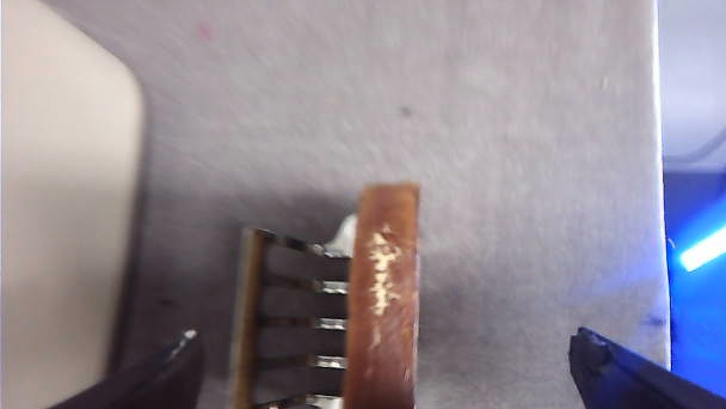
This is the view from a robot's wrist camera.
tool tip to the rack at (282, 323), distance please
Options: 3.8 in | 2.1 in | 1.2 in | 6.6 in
6.6 in
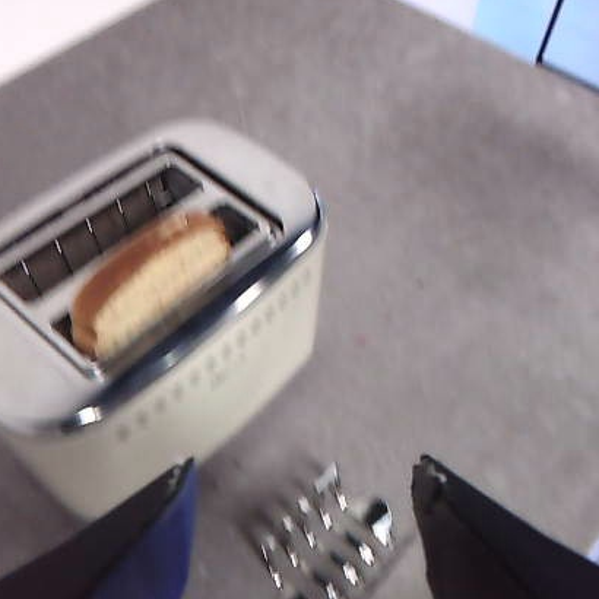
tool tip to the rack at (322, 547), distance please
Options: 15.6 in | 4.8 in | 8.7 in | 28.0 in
15.6 in
